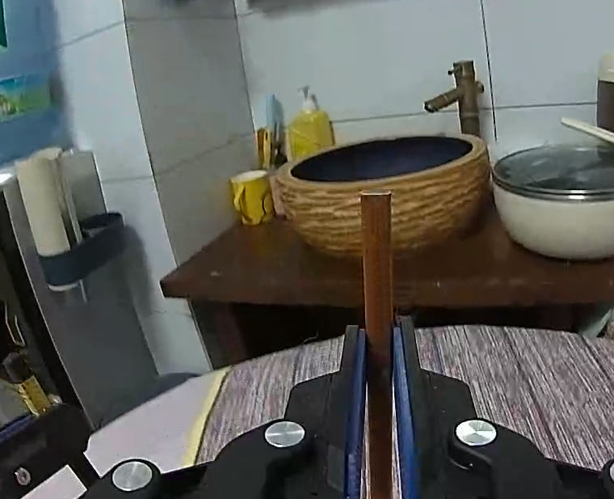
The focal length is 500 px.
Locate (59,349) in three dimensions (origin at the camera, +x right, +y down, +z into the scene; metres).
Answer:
(-0.486, 0.199, 0.870)

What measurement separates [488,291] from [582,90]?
0.57 metres

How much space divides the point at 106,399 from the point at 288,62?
0.88 metres

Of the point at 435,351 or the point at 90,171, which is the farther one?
the point at 90,171

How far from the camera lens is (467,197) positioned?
76.3 centimetres

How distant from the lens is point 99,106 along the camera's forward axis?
89.9 cm

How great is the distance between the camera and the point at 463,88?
0.92 m

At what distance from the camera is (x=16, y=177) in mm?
768

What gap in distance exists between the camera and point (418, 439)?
80 millimetres

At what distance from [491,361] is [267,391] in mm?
245

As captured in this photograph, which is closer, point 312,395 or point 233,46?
point 312,395

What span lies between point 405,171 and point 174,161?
1.536ft

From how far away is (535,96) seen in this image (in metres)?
0.95

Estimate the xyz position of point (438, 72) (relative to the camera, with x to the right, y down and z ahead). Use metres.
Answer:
(0.282, -0.388, 1.014)

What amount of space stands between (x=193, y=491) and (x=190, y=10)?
3.539ft

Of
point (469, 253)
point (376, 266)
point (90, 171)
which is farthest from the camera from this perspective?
point (90, 171)

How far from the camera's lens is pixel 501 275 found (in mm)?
680

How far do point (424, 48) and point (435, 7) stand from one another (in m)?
0.10

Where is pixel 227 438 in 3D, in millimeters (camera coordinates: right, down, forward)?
(-83, 188, 468)

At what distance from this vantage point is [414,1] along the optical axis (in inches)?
38.16

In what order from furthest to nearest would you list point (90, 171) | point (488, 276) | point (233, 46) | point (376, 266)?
1. point (233, 46)
2. point (90, 171)
3. point (488, 276)
4. point (376, 266)

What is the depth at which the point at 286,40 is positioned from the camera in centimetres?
111.5

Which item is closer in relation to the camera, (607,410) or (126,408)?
(607,410)
